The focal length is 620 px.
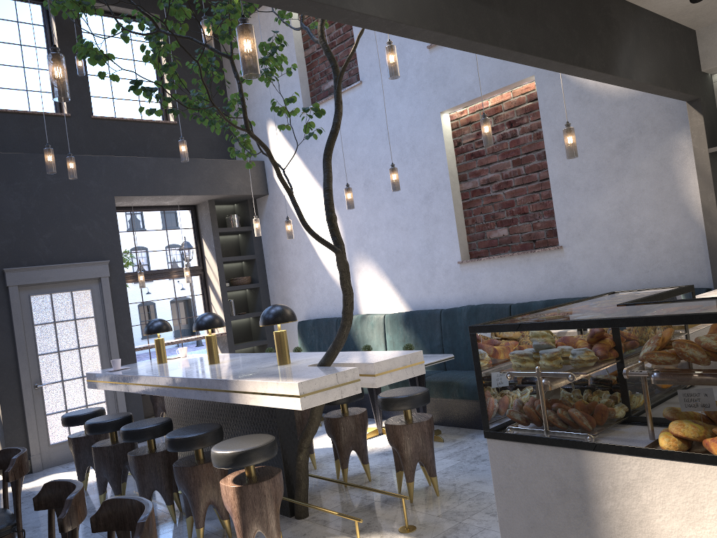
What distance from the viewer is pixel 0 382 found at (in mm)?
6586

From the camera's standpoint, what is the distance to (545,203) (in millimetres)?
5912

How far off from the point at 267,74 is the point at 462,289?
341 cm

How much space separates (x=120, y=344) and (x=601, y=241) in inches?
216

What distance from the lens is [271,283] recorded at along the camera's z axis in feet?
30.4

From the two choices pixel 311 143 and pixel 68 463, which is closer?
pixel 68 463

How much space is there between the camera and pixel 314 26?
474 centimetres

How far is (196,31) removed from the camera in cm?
942

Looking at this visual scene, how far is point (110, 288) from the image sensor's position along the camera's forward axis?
7442 millimetres

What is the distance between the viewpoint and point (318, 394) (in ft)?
11.1

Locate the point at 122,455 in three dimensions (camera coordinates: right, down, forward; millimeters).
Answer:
(-1879, 1437, 4936)

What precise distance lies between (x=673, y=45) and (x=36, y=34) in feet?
25.0

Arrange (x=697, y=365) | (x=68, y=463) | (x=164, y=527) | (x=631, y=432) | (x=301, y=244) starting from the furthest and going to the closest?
(x=301, y=244)
(x=68, y=463)
(x=164, y=527)
(x=631, y=432)
(x=697, y=365)

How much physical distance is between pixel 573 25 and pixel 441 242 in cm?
357

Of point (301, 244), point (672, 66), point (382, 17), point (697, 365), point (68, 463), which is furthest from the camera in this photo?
point (301, 244)

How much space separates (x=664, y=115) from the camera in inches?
193

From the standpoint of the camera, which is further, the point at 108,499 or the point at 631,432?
the point at 108,499

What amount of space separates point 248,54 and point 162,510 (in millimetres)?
3680

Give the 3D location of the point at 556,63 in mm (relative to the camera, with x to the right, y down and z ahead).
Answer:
(1009, -1079, 3169)

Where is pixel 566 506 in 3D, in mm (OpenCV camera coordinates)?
(746, 830, 2230)

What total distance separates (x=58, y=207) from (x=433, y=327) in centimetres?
449

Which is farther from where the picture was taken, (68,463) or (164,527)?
(68,463)

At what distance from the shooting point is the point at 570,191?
18.2 ft
